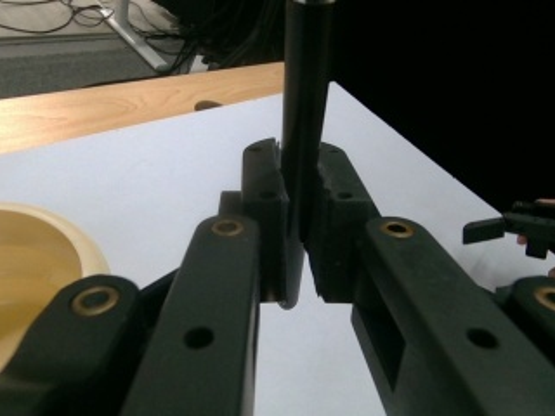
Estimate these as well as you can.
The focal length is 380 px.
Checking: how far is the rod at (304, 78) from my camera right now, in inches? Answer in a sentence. From the viewpoint of this photo, the rod at (304, 78) is 3.2 in away.
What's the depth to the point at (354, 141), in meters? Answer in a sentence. Relative to the camera, the point at (354, 141) sits at a depth of 0.526 m.
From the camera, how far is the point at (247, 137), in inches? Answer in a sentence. The camera sees the point at (247, 137) at a depth of 17.5 in.
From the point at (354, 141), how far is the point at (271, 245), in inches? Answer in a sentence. The estimated distance from the point at (271, 245) to the point at (354, 141) is 18.2 in.
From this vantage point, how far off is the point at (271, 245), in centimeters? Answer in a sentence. The distance from the camera to the point at (271, 245) is 8.9 cm.
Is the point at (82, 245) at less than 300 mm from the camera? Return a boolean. True
